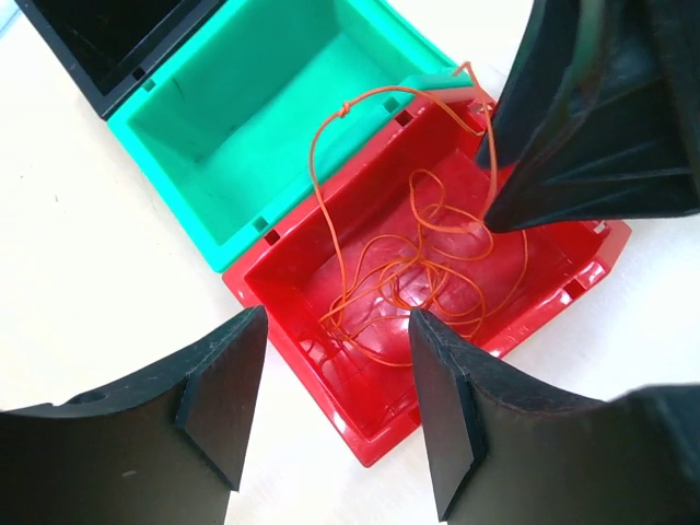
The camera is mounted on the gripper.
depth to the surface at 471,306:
26.3 cm
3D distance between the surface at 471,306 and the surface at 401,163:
9.7 cm
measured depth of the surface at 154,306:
31.3 cm
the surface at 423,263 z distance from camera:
27.2 cm
